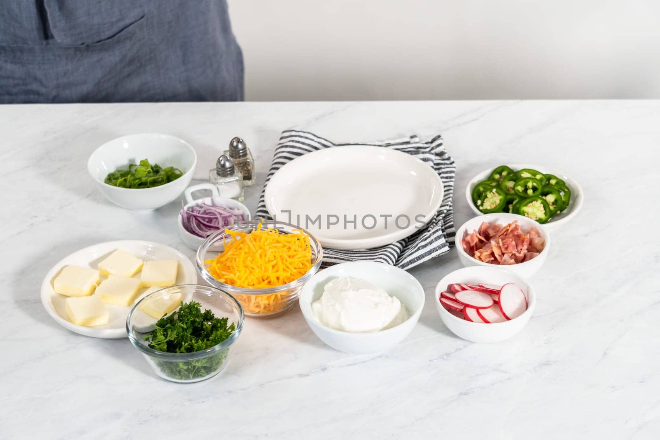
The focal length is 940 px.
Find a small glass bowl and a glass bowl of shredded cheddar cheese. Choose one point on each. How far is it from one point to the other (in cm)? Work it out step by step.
Small glass bowl: at (259, 295), depth ≈ 110.8 cm
Glass bowl of shredded cheddar cheese: at (260, 263), depth ≈ 111.8 cm
Offset in the image plane ≈ 3.7 cm
Depth offset = 111.8 - 110.8 = 1.0 cm
Total distance = √(offset in the image plane² + depth offset²) = √(3.7² + 1.0²) = 3.8 cm
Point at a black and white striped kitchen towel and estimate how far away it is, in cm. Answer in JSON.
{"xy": [400, 248], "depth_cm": 123.7}
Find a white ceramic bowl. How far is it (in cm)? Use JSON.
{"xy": [377, 278], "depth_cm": 114.1}
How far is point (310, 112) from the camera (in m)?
1.611
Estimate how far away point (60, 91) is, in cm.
163.1
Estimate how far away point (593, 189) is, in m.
1.375
